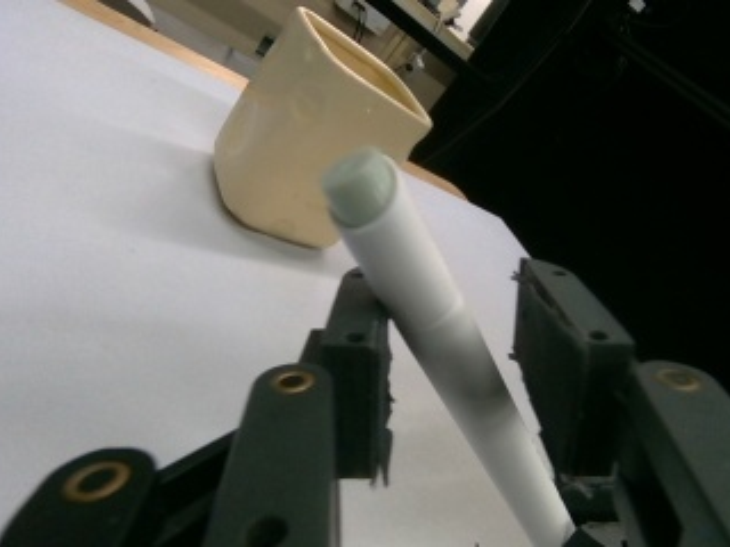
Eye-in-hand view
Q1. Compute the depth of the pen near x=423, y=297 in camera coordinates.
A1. ~8.5 cm

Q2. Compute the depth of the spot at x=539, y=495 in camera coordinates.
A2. ~9.7 cm

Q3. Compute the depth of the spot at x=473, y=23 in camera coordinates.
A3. ~206.1 cm

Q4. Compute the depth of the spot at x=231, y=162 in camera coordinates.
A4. ~28.4 cm

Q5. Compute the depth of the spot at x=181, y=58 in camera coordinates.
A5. ~46.8 cm

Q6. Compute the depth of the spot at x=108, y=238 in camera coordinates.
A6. ~22.7 cm

